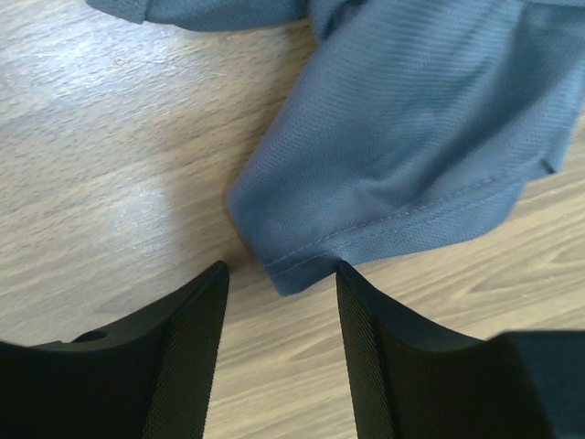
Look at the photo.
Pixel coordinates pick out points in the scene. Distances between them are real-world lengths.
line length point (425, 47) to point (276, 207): 7.1 cm
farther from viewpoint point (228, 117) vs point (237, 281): point (237, 281)
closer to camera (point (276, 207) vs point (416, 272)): point (276, 207)
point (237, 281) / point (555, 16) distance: 14.5 cm
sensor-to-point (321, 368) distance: 19.2 cm
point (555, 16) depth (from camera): 10.9 cm
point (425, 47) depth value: 10.0 cm
